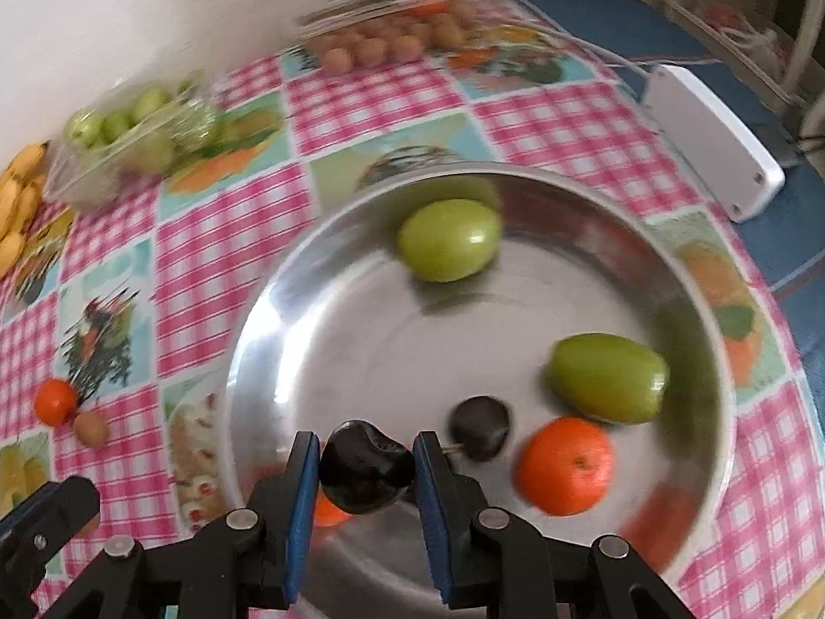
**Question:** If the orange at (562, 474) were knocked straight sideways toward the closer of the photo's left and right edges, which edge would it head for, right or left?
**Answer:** right

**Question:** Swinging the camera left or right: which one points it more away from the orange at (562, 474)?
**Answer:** left

